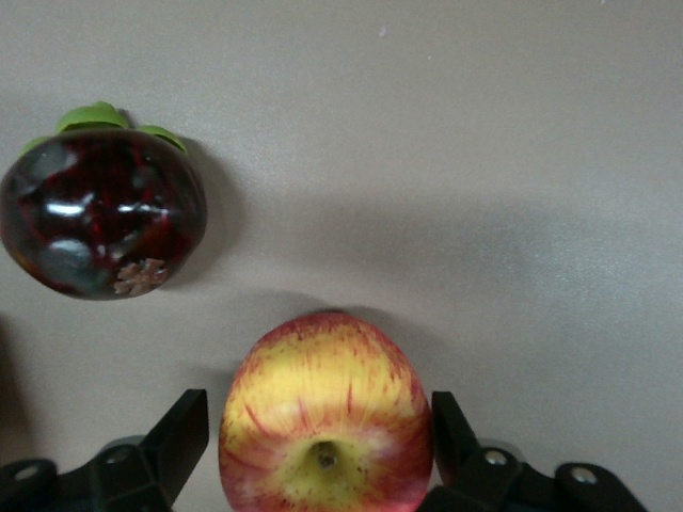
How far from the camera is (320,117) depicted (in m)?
0.166

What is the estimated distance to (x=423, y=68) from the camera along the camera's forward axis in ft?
0.541

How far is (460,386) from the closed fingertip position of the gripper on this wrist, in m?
0.064

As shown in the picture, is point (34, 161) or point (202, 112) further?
point (202, 112)

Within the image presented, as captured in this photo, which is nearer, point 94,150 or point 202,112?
point 94,150

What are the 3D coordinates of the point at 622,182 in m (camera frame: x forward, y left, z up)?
(0.172, -0.117, 0.033)

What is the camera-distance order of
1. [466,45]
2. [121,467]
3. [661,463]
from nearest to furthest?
[121,467] < [466,45] < [661,463]

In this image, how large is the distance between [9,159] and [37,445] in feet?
0.404

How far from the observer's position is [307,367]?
0.121 meters

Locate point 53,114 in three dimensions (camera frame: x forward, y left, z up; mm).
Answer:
(164, 116, 58)

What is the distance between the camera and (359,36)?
0.163 meters

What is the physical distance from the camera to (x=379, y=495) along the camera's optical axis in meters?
0.121

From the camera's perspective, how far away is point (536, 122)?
169 millimetres

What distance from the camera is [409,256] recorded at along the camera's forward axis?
0.174 metres

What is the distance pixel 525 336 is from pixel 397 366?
0.263 ft

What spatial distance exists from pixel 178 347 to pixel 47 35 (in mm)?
134

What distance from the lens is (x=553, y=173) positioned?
0.562 feet

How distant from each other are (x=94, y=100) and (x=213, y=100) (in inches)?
1.87

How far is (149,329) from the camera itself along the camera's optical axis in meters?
0.176

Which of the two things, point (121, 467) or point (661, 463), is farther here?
point (661, 463)

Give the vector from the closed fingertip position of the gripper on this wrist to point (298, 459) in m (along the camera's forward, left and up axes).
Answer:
(-0.045, 0.003, 0.005)

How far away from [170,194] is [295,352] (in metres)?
0.063

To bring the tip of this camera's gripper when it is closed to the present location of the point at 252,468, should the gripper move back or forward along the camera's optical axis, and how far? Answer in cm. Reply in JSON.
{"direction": "back", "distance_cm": 4.8}

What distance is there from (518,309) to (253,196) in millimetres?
122

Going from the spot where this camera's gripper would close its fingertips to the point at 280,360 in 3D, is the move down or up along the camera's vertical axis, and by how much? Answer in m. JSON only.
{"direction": "up", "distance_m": 0.032}

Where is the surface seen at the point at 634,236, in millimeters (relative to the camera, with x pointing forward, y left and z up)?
(175, -124, 10)

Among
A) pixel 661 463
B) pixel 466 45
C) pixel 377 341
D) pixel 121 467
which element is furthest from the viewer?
pixel 661 463
